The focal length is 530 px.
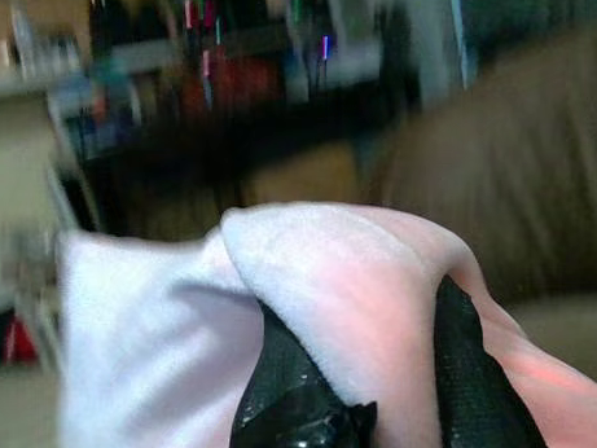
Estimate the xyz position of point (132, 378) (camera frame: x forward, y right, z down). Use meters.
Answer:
(0.123, -0.038, 0.036)

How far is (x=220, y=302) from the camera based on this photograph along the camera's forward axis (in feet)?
0.362

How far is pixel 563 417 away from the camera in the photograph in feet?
0.293

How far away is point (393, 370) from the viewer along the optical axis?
0.197 ft

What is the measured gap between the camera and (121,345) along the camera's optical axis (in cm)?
13.1

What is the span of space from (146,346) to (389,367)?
3.04 inches

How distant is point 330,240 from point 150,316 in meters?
0.067

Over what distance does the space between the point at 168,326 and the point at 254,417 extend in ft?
0.204

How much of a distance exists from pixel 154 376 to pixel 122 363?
0.048ft

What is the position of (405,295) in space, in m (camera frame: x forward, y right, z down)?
(0.066, 0.014, 0.009)

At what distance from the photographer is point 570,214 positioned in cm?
62.2

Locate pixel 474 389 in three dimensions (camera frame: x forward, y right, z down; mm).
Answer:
(62, 22, 20)

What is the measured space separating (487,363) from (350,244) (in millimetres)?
24

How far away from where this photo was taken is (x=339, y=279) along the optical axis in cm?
6.7

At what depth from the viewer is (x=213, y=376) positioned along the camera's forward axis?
11.1 cm

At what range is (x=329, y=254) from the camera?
2.76 inches

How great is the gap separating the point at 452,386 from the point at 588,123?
2.170 feet

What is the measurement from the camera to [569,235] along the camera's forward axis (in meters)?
0.625
